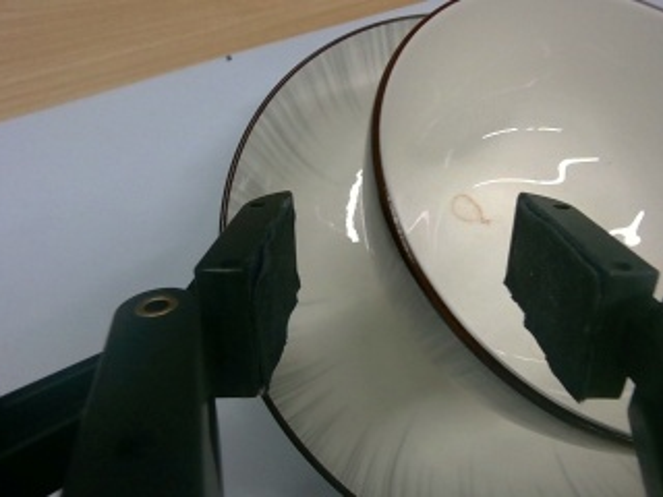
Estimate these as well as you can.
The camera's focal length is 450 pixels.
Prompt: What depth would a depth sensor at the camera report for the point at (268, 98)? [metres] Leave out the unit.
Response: 0.143

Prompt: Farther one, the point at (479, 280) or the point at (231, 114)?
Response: point at (231, 114)

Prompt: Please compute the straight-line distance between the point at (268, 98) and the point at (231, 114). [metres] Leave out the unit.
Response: 0.043

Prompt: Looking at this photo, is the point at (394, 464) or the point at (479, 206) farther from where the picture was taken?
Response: point at (479, 206)

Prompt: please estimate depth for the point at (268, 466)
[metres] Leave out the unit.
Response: 0.131

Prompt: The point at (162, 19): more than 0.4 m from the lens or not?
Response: Nope.

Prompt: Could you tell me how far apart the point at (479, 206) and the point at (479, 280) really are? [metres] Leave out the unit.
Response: 0.030

